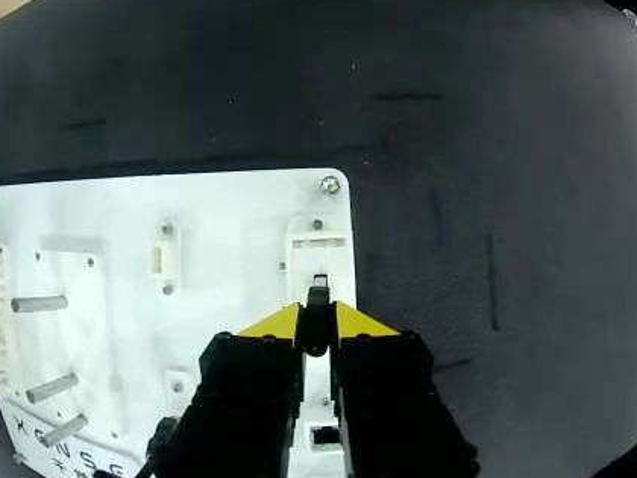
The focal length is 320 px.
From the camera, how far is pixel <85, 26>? That's 17.2 centimeters.
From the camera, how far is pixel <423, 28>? That's 17.6 centimeters.
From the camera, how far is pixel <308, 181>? That's 16.0 centimeters.
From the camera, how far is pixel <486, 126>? That's 17.1 centimeters.
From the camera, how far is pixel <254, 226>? That's 15.9 centimeters.
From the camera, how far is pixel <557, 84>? That's 17.6 centimeters.
